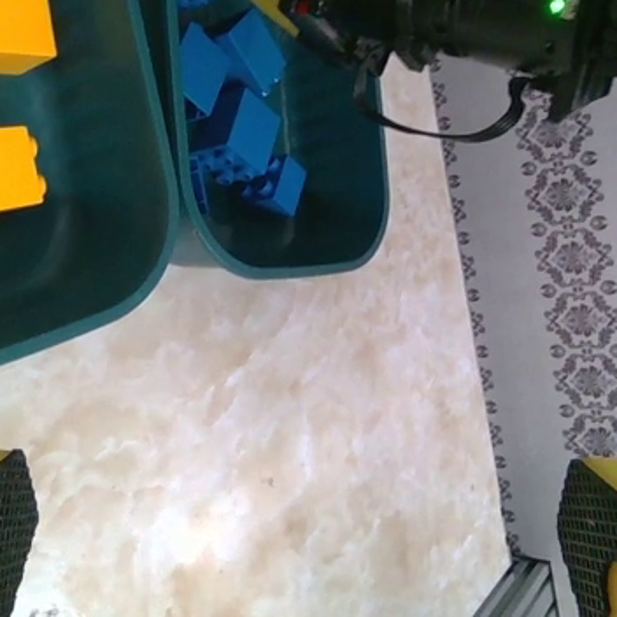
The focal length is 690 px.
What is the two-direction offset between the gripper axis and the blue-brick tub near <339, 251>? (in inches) 1.0 inches right and 4.4 inches down
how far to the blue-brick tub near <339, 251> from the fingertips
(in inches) 12.2 inches
